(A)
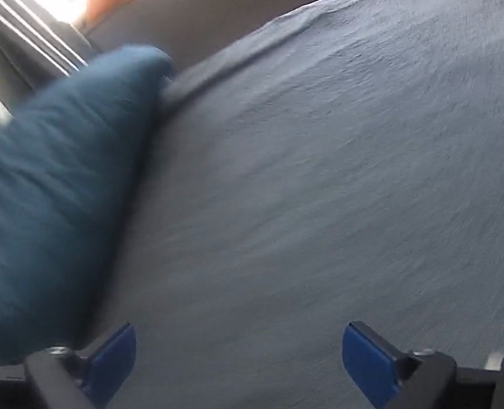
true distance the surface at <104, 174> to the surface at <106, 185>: 1.7 centimeters.
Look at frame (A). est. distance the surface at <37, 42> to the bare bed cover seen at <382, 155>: 122.9 centimeters.
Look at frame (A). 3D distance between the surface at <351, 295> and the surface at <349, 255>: 4.3 centimeters.
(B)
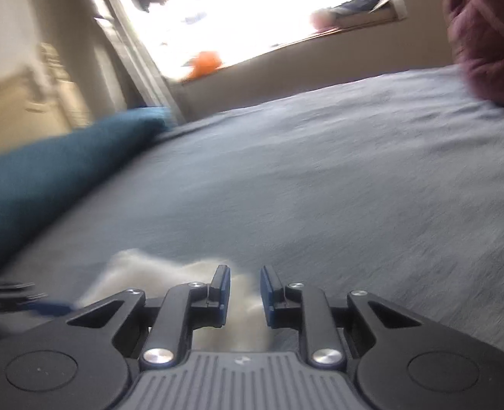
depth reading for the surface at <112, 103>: 163.2 centimeters.
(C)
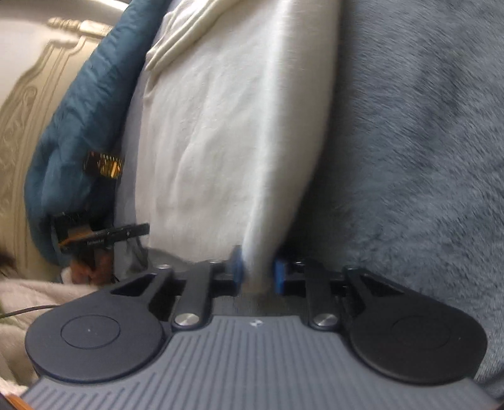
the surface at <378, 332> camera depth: 5.0 centimeters.
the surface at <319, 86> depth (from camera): 10.5 centimeters.
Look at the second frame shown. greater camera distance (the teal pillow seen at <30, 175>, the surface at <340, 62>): The surface at <340, 62>.
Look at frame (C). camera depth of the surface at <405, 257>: 9.4 centimeters.
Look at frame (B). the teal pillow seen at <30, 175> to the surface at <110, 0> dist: 171.0 centimeters.
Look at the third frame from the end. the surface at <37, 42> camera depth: 122.9 centimeters.
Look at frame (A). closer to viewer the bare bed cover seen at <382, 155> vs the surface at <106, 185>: The bare bed cover seen at <382, 155>.
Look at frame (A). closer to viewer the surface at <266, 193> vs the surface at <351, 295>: The surface at <351, 295>.
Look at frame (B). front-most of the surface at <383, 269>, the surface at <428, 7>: The surface at <383, 269>.
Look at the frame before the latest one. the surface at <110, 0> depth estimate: 152.1 centimeters.
